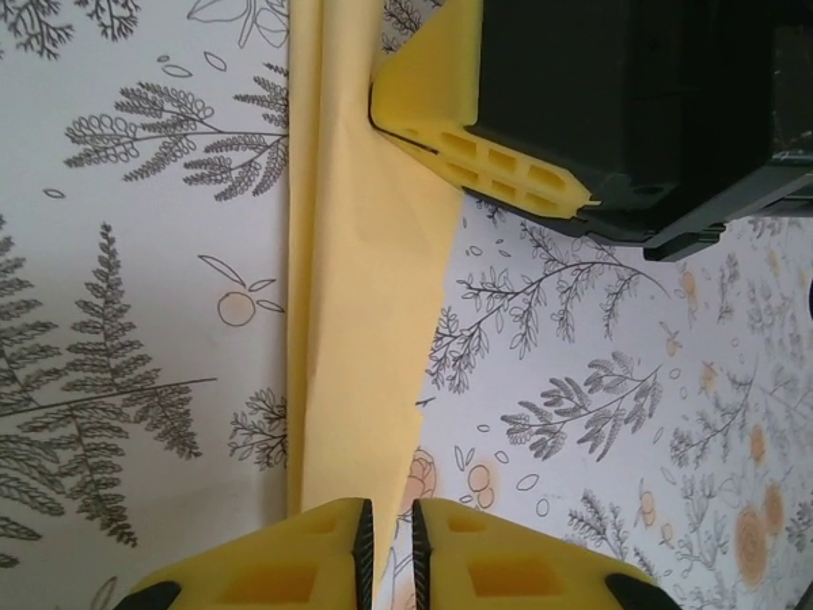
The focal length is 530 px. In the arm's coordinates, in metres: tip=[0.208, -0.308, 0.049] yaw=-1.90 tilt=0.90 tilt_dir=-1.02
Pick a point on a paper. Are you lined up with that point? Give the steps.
Paper: at (353, 272)
Where the gripper would land if lowered straight down: (299, 502)
Gap right in the image ≈ 0.012 m
Gap up in the image ≈ 0.055 m
Image right, in the arm's axes = (cos(yaw), sin(yaw)) = (cos(-1.90), sin(-1.90)) = (-0.323, -0.946)
Image up, in the arm's axes = (-sin(yaw), cos(yaw)) = (0.946, -0.323)
Move = gap right * image right + gap up * image up = 0.012 * (-0.323, -0.946) + 0.055 * (0.946, -0.323) = (0.048, -0.029) m
Target = tip + move = (0.208, -0.308) + (0.048, -0.029) = (0.256, -0.337) m
Distance to move = sqrt(0.048^2 + (-0.029)^2) = 0.056 m
Lined up (within 0.02 m)? 0.056 >= 0.02, so no
